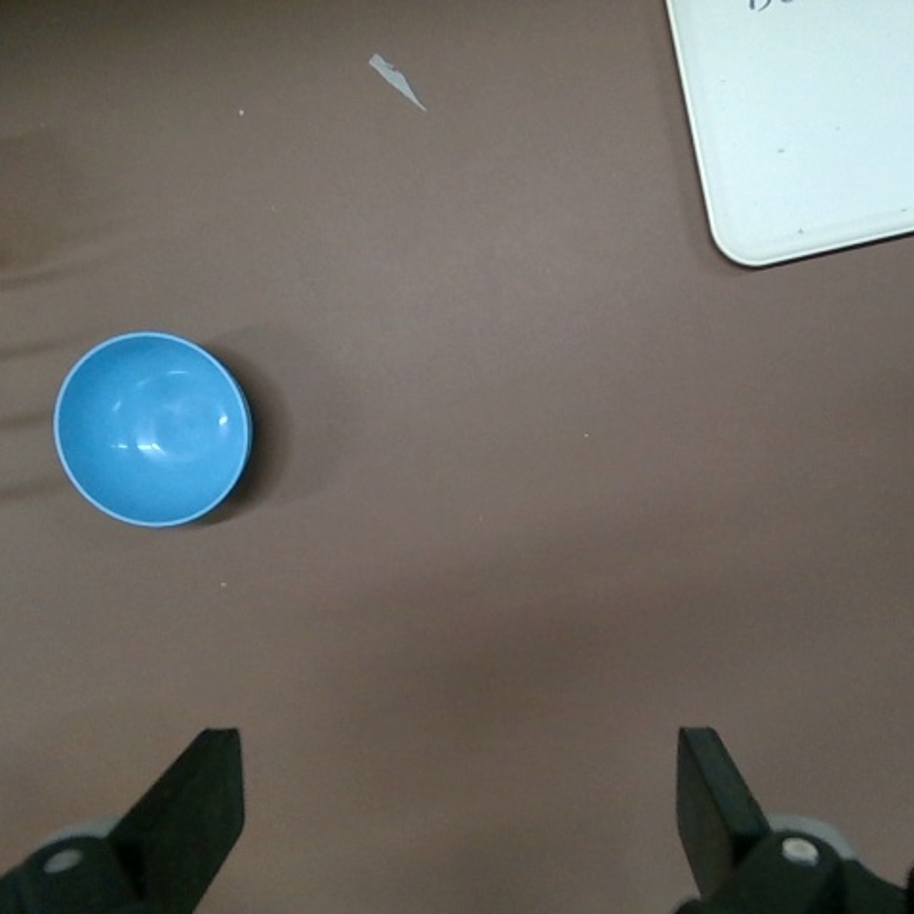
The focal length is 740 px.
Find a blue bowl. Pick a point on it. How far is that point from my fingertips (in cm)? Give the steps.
Where the fingertips would meet: at (462, 744), depth ~ 16.4 cm
Blue bowl: at (153, 427), depth ~ 54.7 cm
Forward = object depth - fingertip depth = 54.7 - 16.4 = 38.3 cm
Right of the fingertips ~ -25.4 cm
Down from the fingertips ~ -9.1 cm
Distance = sqrt(forward**2 + right**2 + down**2) = sqrt(38.3**2 + (-25.4)**2 + (-9.1)**2) = 46.8 cm
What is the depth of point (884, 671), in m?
0.57
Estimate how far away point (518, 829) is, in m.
0.59
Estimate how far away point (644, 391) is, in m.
0.55
